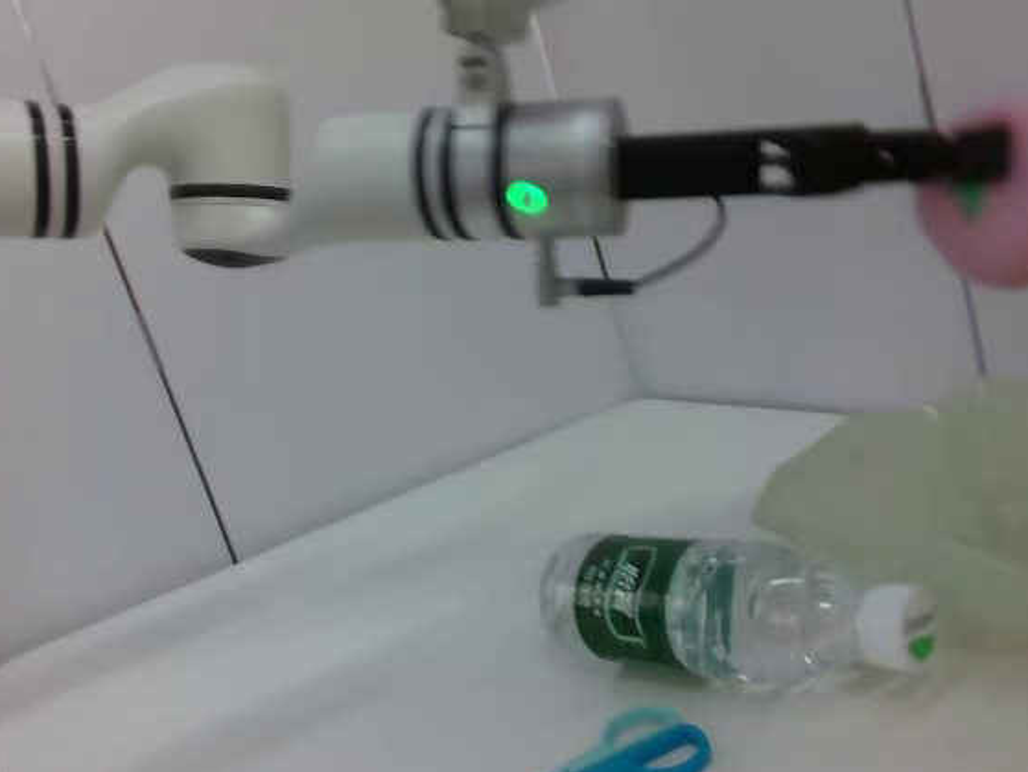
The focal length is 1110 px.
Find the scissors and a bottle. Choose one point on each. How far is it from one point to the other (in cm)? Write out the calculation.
Scissors: at (610, 765), depth ≈ 44.1 cm
Bottle: at (745, 612), depth ≈ 45.3 cm
Offset across the image ≈ 8.1 cm
Depth offset = 45.3 − 44.1 = 1.2 cm
Distance = √(offset across the image² + depth offset²) = √(8.1² + 1.2²) = 8.2 cm
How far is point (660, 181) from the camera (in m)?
0.479
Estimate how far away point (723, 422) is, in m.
0.894
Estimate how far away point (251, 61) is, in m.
0.886
